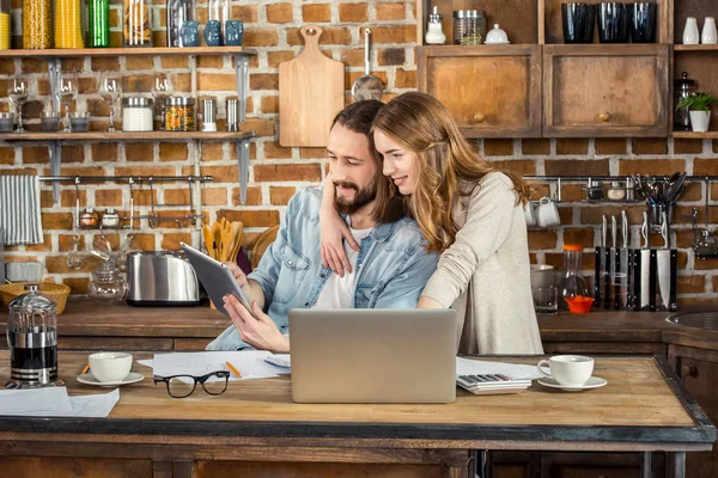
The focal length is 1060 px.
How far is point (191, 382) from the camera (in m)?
2.305
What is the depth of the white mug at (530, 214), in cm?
410.9
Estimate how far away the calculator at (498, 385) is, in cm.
223.0
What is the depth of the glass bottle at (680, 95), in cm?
405.1
